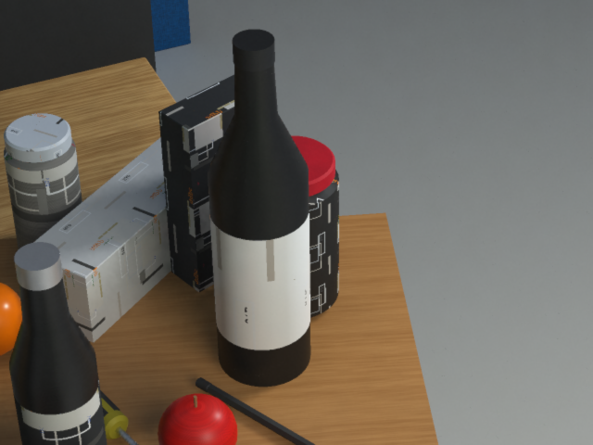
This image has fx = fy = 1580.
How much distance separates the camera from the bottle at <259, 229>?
1.17 m.
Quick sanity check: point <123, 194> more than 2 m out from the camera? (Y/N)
N.
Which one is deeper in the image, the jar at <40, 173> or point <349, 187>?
Point <349, 187>.
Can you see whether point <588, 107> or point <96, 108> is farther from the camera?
Point <588, 107>.
